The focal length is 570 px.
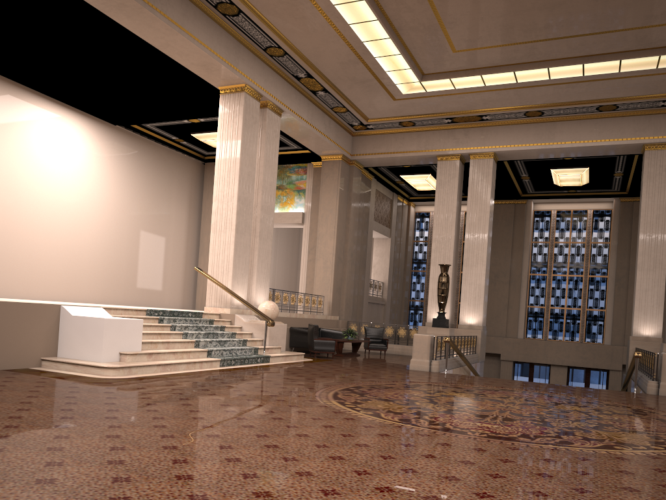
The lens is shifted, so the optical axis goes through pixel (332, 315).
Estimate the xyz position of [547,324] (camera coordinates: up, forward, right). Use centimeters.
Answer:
(-36, 2352, 879)

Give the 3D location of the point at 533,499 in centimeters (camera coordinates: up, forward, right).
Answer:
(-116, 362, 127)

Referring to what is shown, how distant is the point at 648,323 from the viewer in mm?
15572

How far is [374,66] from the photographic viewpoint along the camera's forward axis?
14.2 meters

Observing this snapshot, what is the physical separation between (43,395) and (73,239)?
36.5ft

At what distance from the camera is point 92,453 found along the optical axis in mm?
3996

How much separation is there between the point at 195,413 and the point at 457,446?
260 centimetres

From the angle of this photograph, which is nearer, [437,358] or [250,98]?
[250,98]

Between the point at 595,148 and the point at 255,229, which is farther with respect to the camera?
the point at 595,148

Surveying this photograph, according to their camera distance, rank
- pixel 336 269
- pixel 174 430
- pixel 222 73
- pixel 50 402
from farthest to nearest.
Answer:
pixel 336 269, pixel 222 73, pixel 50 402, pixel 174 430

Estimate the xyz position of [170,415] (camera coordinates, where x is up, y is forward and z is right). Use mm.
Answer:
(-968, 5595, -1584)

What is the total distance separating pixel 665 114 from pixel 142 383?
1522cm

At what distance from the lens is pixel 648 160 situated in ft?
51.5

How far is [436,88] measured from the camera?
50.0ft

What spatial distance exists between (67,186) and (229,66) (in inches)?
246

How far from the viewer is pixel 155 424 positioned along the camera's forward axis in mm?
5091

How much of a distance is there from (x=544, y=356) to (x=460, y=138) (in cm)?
968

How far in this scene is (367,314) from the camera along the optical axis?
21695 mm

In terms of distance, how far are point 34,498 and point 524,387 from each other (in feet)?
29.8

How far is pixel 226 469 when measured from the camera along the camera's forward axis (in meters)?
3.83

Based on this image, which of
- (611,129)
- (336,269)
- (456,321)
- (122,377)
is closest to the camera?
(122,377)

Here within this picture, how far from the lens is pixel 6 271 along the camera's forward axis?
14315 mm
